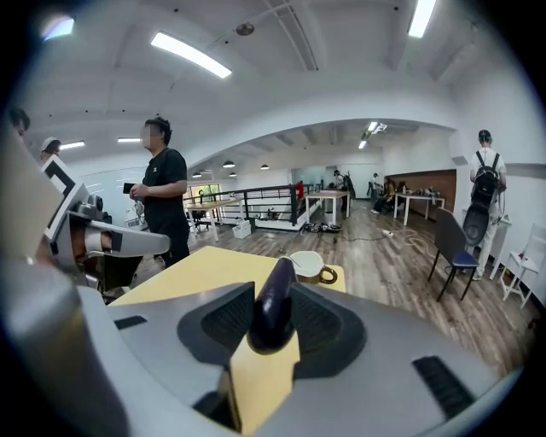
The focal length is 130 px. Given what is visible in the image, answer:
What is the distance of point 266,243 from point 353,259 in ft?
4.941

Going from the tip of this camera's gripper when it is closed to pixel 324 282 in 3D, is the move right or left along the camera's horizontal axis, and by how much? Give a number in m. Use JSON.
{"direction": "right", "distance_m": 0.131}

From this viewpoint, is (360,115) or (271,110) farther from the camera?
(271,110)

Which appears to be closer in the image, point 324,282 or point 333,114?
point 324,282

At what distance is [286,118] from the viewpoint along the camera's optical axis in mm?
2315

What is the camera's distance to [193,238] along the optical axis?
3104 millimetres

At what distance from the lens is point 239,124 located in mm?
2798

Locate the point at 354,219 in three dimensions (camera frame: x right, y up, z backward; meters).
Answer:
(2.279, -0.017, -3.363)

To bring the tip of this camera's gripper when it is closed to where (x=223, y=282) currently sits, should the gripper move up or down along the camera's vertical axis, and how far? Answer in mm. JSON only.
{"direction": "down", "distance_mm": 141}

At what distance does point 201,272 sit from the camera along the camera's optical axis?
0.401m

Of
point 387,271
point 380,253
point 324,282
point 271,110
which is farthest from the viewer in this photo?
point 271,110

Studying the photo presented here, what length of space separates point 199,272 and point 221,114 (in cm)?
425.8

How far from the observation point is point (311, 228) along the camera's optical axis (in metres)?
2.748

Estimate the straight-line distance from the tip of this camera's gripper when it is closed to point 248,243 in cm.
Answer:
248.9

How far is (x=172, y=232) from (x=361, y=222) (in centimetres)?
385.2

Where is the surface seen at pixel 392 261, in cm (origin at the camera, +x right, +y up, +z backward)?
(161.9, -58.9, -137.1)

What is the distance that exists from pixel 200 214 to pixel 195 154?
2147mm

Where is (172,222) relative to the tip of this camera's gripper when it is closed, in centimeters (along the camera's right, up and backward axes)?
(-72.8, 3.0, -67.3)

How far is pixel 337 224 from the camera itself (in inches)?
123.09

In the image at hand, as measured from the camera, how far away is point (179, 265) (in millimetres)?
439

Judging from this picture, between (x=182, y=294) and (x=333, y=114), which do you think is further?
(x=333, y=114)

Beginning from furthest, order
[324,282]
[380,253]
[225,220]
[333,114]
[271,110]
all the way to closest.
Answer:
[225,220]
[271,110]
[333,114]
[380,253]
[324,282]

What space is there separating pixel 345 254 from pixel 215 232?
100.67 inches

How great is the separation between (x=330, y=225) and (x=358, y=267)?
4.394 ft

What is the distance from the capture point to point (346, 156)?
4848mm

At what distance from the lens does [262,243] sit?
2.434 metres

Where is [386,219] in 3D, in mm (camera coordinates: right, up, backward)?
(3296, -17, -3099)
